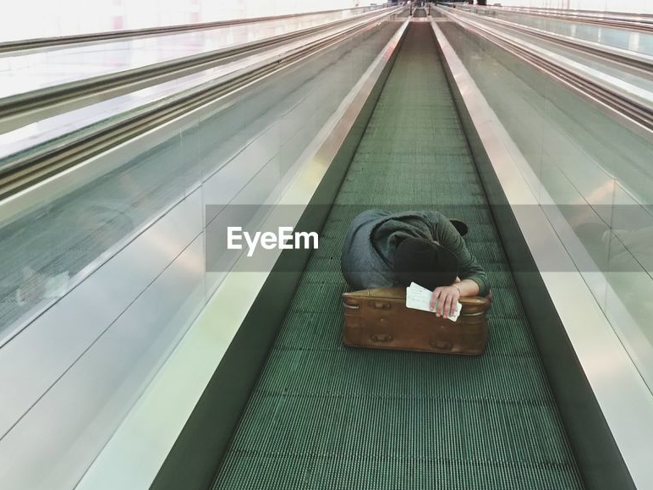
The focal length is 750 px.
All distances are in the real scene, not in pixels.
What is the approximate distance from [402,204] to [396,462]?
3.34 m

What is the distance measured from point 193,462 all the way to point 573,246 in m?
2.11

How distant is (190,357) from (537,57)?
4.10 m

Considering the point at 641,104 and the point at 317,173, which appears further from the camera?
the point at 317,173

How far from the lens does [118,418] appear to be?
219 centimetres

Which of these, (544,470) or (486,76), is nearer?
(544,470)

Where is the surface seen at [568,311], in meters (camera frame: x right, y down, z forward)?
(1.03, 0.28, 3.16)

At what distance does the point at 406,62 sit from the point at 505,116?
1046 cm

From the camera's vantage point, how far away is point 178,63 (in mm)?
3374

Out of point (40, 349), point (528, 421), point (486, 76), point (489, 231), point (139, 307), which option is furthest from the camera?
point (486, 76)

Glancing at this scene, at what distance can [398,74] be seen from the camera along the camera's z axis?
1455 cm

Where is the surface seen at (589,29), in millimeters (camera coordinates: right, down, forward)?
(3313, -2721, 9297)

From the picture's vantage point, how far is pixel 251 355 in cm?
327

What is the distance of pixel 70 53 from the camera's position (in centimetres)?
614

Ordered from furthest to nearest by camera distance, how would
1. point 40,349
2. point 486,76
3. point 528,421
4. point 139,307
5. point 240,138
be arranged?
point 486,76 > point 240,138 > point 528,421 > point 139,307 > point 40,349

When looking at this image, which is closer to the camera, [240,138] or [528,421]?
[528,421]

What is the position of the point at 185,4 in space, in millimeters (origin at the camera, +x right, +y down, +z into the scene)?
(-4405, -7547, 23835)

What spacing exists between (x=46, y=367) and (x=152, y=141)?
3.06ft

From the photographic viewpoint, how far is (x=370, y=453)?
2.82 metres

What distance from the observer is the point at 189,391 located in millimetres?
2506

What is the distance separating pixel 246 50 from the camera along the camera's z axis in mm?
4601

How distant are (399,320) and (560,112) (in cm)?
174

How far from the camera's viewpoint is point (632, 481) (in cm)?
206
